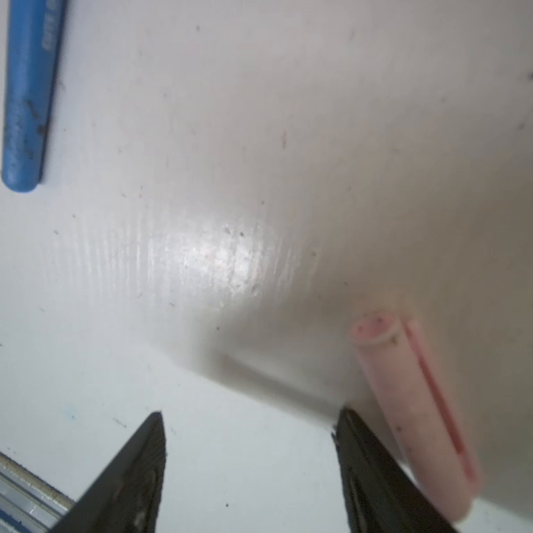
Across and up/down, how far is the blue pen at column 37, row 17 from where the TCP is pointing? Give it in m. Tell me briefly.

0.055m left and 0.105m up should do it.

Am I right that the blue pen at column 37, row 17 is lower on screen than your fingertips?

No.

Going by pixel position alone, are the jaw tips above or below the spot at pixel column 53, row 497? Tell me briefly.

In the image, the jaw tips are above the spot at pixel column 53, row 497.

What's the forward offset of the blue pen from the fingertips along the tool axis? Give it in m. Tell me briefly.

About 0.035m along the axis.

